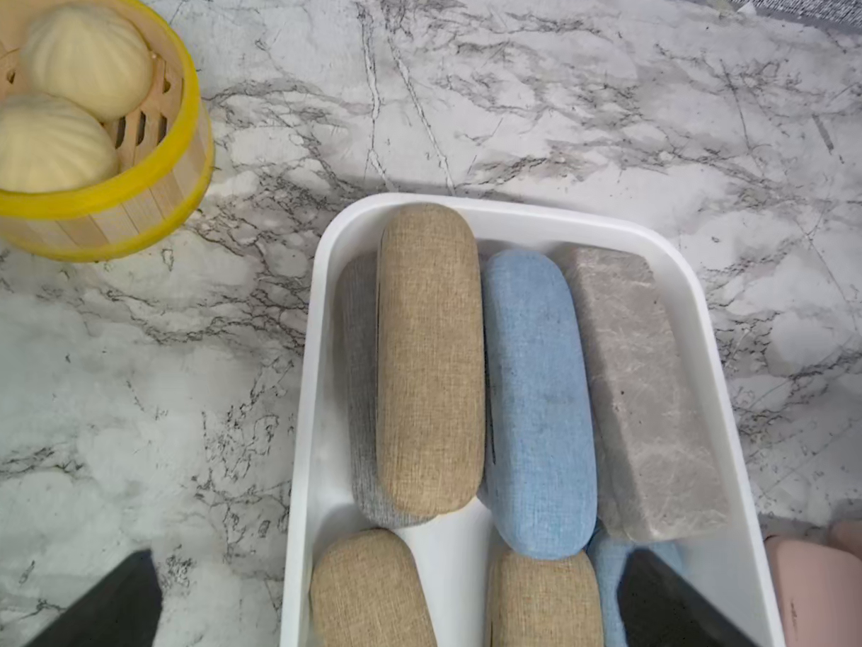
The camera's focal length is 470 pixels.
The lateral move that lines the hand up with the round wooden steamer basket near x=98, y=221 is 16.6 cm left.
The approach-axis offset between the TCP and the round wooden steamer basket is 21.0 cm.
